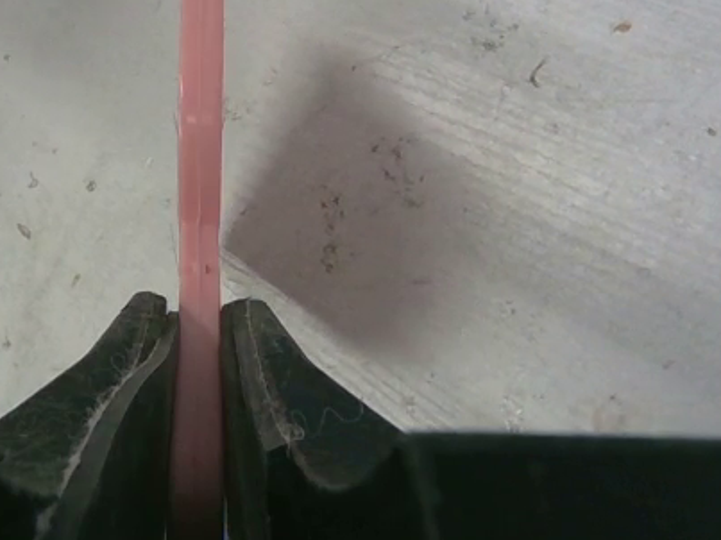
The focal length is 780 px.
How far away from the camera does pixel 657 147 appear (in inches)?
10.03

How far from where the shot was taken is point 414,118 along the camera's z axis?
0.284m

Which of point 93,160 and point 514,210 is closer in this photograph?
point 514,210

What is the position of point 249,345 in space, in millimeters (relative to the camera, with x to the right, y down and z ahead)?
(-16, 11, 113)

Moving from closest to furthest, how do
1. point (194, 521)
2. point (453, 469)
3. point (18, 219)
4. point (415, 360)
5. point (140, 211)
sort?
point (453, 469) < point (194, 521) < point (415, 360) < point (140, 211) < point (18, 219)

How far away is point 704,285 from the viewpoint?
248 millimetres

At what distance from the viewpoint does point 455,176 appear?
0.908 feet

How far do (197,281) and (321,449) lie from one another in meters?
0.061

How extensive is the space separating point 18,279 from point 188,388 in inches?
10.46

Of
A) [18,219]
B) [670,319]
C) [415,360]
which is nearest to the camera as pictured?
[670,319]

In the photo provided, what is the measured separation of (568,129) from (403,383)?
100 mm

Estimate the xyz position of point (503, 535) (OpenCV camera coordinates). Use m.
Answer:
(0.005, 0.010, 0.033)

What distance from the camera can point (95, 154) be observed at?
337mm

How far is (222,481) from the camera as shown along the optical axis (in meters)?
0.117

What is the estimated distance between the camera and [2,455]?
70 mm

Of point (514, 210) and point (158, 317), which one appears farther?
point (514, 210)

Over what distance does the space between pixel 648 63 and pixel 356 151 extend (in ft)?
0.322

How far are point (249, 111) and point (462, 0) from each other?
9.1 cm

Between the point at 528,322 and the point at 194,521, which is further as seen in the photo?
the point at 528,322

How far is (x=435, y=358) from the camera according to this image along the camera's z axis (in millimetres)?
274

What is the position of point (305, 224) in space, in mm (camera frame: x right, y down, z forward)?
(-22, -17, 296)

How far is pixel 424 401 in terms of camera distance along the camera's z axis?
0.274 metres

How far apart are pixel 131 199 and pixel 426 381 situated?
5.84 inches
